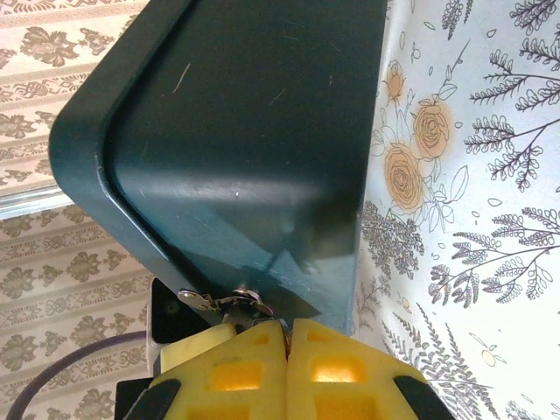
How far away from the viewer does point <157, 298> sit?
Approximately 19.8 centimeters.
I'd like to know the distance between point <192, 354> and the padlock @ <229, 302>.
Approximately 2.3 centimeters.
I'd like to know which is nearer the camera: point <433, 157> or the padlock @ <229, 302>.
The padlock @ <229, 302>.
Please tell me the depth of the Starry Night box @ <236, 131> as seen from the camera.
Approximately 7.7 centimeters.
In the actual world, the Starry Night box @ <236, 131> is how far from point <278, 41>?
Approximately 3.5 centimeters.
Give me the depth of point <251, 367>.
Approximately 7.1 centimeters.
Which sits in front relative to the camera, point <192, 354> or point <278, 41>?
Point <278, 41>.
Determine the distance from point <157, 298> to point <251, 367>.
Approximately 14.4 centimeters.
